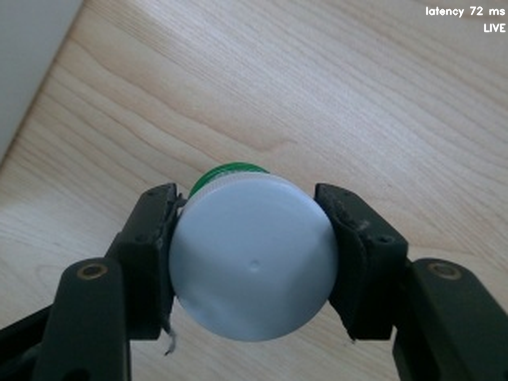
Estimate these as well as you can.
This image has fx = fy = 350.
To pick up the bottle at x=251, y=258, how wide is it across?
0.040 metres.
